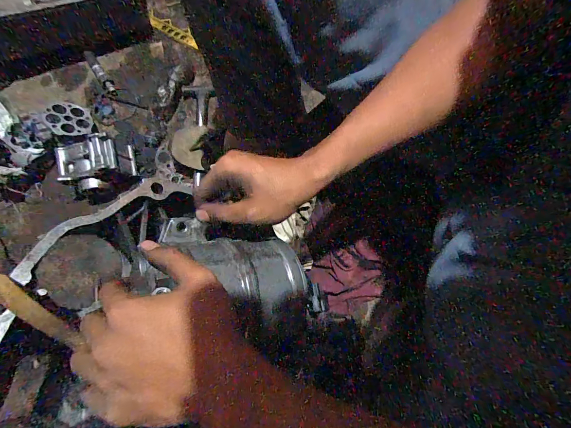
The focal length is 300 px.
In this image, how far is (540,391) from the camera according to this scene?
221 millimetres

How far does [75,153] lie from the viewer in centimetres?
58.4

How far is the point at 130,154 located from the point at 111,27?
0.333 m

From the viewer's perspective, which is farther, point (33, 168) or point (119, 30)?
point (119, 30)

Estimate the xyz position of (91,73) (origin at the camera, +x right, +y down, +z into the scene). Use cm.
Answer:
(-46.4, -33.7, 70.9)

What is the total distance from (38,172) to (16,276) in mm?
532

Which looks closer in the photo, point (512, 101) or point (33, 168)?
point (512, 101)

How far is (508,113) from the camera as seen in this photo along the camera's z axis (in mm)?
276

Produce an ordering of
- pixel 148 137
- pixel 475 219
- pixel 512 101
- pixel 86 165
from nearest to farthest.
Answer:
pixel 512 101, pixel 475 219, pixel 86 165, pixel 148 137

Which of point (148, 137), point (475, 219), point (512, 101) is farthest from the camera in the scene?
point (148, 137)

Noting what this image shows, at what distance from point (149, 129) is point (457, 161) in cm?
63.8

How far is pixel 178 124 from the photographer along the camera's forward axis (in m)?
0.696

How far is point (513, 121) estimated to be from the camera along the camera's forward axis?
10.91 inches

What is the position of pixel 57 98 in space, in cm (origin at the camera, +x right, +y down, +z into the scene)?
(-57.1, -28.9, 74.1)

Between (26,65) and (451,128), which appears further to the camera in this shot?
(26,65)

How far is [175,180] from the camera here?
0.665 meters

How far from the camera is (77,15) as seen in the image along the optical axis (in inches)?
26.32

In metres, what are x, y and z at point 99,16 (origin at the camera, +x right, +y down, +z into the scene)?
(-0.430, -0.456, 0.686)

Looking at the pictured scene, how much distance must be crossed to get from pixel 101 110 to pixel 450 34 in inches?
29.13

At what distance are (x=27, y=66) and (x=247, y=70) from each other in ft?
2.255

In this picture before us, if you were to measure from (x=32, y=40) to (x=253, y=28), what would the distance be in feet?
2.191

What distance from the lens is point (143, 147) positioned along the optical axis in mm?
664

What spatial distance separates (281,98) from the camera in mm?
391
